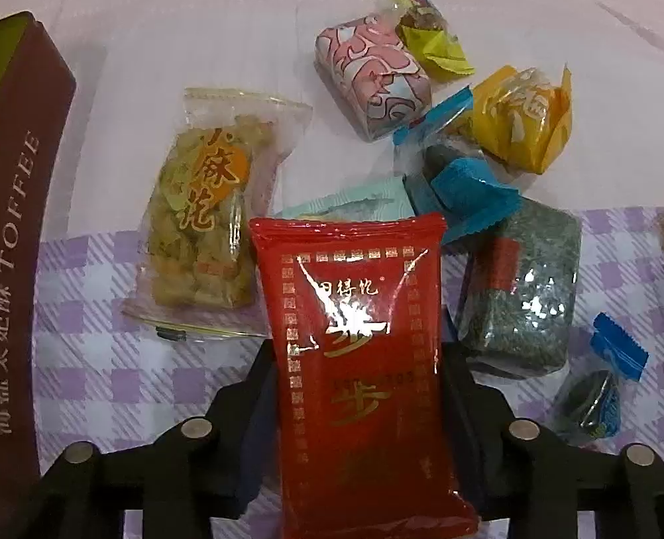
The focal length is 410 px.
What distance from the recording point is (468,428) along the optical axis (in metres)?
0.081

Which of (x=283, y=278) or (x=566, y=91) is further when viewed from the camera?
(x=566, y=91)

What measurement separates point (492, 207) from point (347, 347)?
0.070 metres

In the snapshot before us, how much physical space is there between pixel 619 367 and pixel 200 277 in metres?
0.165

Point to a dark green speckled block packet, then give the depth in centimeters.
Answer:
[523, 293], 12.5 centimeters

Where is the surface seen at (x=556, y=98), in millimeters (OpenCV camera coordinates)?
(91, -69, 138)

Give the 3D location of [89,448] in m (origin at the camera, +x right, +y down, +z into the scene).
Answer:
(-0.053, 0.040, 0.072)

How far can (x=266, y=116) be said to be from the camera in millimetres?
156

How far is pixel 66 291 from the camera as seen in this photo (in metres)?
0.135

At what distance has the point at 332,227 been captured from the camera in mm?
115

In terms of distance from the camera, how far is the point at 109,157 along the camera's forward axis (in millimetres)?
149

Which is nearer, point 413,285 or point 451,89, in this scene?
point 413,285

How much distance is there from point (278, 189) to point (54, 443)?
0.442 ft

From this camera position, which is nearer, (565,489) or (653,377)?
(565,489)

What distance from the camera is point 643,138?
0.555 feet

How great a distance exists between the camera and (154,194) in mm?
137

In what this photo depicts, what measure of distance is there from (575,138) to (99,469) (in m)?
0.219

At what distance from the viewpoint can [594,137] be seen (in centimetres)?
16.6
